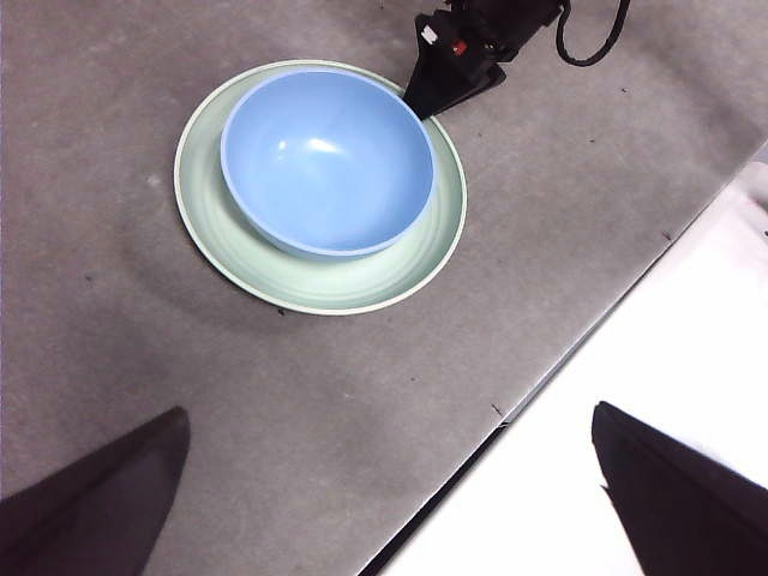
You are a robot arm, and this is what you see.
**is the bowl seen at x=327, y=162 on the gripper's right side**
no

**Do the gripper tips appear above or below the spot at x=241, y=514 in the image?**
In the image, the gripper tips are above the spot at x=241, y=514.

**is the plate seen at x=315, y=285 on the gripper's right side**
no

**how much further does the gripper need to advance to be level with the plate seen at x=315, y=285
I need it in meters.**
0.240 m from the fingertips.

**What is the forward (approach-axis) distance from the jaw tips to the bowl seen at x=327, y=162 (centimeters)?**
About 31.5 cm along the axis.

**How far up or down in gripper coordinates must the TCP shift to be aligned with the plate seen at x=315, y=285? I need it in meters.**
It's 0.055 m down.

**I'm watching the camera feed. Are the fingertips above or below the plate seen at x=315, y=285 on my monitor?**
In the photo, the fingertips are below the plate seen at x=315, y=285.

